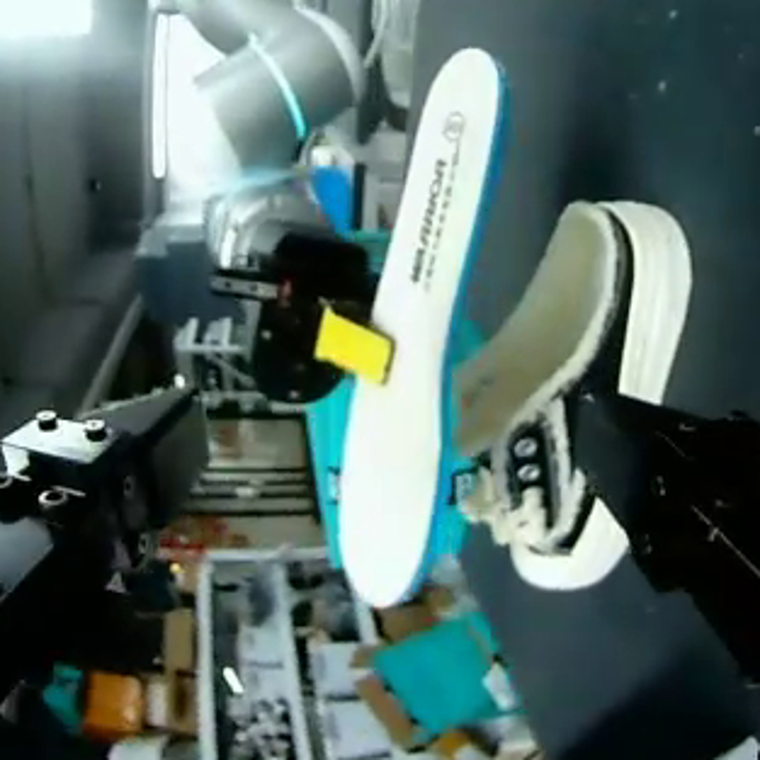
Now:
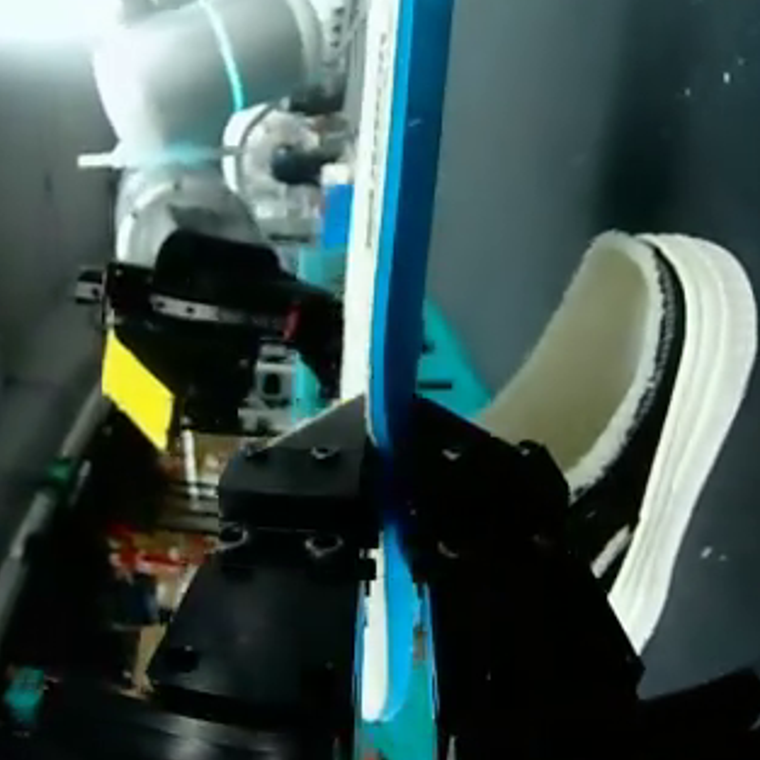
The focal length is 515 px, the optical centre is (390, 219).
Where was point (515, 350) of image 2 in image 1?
[507, 303]
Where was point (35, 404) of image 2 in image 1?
[32, 405]
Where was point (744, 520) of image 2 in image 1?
[693, 410]
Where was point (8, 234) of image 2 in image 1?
out of view
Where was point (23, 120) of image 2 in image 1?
[2, 123]
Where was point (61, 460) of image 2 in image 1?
hidden
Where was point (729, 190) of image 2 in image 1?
[664, 168]
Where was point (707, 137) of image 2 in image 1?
[648, 129]
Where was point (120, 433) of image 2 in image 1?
hidden
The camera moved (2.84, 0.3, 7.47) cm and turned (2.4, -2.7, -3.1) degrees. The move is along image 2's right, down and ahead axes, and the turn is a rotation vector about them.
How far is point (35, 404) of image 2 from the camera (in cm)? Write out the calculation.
Match in image 1: (32, 405)
Lens distortion: too large to triangulate
Estimated depth ~ 298.5 cm
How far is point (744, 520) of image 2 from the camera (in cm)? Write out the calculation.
Match in image 1: (693, 410)
Lens distortion: too large to triangulate
Estimated depth ~ 13.6 cm
